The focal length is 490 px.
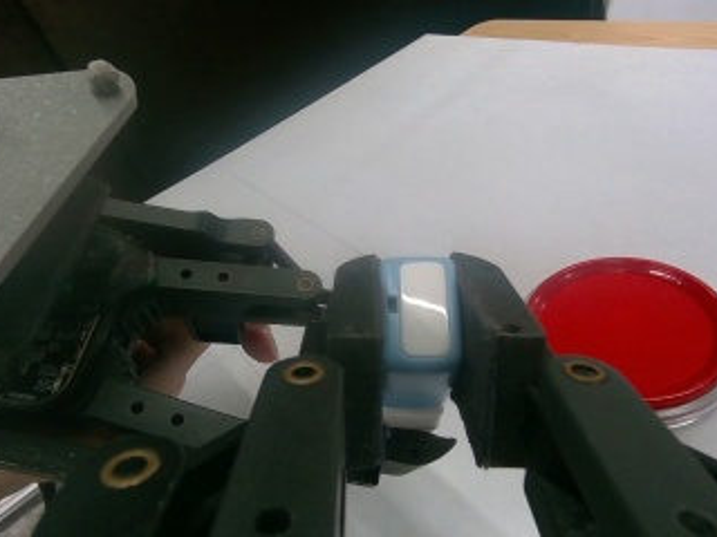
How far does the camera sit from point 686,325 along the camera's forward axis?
18.0cm

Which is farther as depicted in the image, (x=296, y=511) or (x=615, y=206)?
(x=615, y=206)

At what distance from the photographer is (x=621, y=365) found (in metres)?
0.18

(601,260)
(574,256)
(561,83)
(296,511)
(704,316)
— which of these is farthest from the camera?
(561,83)

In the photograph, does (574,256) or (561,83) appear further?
(561,83)

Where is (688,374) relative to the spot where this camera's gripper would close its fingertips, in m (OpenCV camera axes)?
(0.104, 0.029, 0.054)

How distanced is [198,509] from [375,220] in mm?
268

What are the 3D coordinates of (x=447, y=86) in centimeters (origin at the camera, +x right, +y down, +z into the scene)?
(8.1, -16.6, 43.9)

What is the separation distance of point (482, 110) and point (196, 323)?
1.029ft

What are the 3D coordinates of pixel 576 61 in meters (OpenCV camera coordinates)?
(0.182, -0.173, 0.398)

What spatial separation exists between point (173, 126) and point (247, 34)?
0.20m

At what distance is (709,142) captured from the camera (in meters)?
0.27

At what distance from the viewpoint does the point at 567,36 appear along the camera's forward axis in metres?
0.47

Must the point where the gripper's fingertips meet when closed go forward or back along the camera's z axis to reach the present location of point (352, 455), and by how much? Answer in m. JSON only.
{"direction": "back", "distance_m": 0.033}

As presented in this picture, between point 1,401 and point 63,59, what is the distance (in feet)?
2.63

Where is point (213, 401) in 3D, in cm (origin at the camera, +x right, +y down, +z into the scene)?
(-7.3, 6.8, 24.8)

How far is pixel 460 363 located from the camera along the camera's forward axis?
0.09m

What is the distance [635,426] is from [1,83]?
0.383 feet

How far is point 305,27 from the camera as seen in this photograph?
33.26 inches

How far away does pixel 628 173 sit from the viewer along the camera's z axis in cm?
27.4

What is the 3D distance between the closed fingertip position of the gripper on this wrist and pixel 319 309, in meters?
0.04

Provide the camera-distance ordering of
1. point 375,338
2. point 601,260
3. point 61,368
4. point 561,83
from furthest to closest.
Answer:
point 561,83
point 601,260
point 61,368
point 375,338

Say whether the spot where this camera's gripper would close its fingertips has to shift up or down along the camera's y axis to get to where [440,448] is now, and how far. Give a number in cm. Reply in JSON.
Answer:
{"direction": "down", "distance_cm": 3.1}

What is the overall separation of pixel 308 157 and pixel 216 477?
37.6 centimetres

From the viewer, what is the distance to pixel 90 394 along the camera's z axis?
0.12 meters

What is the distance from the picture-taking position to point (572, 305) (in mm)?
204
